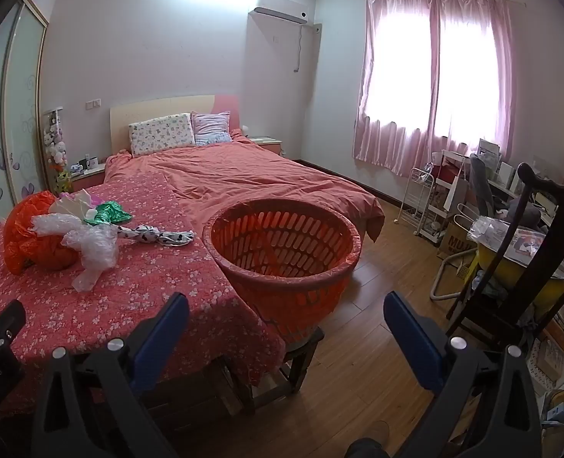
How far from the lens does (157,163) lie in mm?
1687

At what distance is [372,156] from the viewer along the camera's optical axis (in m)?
2.49

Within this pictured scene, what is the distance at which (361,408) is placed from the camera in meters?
0.69

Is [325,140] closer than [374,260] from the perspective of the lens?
No

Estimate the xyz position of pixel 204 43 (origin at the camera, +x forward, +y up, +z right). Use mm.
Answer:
(1954, 2107, -899)

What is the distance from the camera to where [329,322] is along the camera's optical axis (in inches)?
43.41

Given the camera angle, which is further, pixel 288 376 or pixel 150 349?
pixel 288 376

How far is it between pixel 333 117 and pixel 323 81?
574 millimetres

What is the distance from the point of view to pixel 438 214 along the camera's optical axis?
5.752ft

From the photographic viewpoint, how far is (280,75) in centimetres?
269.8

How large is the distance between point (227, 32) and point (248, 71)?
1.997 ft

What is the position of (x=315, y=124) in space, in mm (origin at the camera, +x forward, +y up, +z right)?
(3102, 1482, 472)

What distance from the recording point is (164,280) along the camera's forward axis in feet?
0.82

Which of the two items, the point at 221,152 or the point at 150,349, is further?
the point at 221,152

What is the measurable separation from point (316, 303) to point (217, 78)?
281.7 cm

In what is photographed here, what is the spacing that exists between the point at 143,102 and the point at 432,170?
282.6 centimetres

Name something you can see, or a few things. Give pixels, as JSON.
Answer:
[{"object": "orange basket", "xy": [289, 274]}]

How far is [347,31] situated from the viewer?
2.16 m
